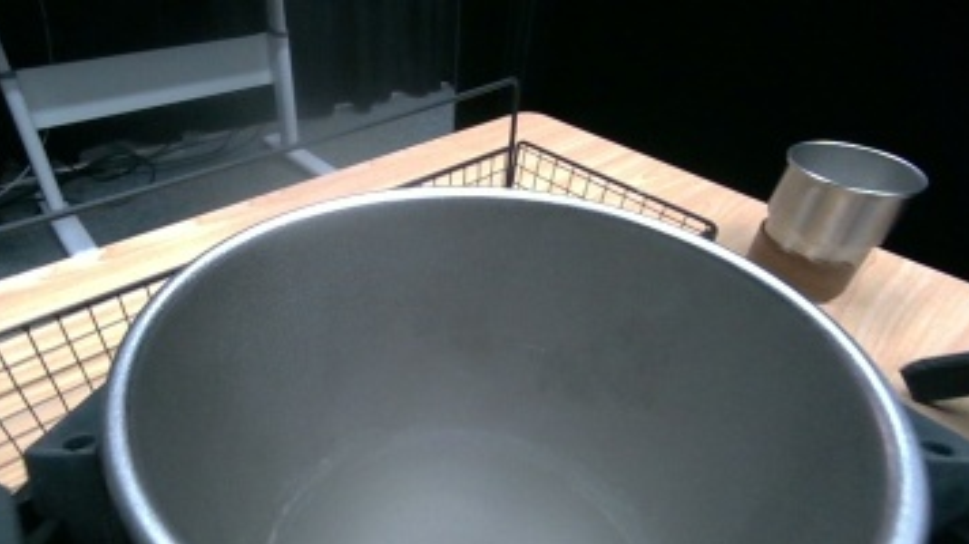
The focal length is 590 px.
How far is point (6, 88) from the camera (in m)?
1.41
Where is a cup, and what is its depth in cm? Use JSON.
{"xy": [850, 224], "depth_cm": 36.0}
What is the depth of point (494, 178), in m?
0.52
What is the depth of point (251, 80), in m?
1.81
